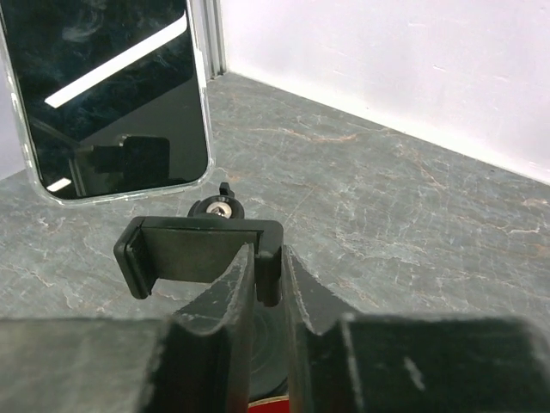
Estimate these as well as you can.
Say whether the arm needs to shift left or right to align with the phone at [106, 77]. Left
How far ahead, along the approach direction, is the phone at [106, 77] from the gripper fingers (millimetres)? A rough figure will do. 48 mm
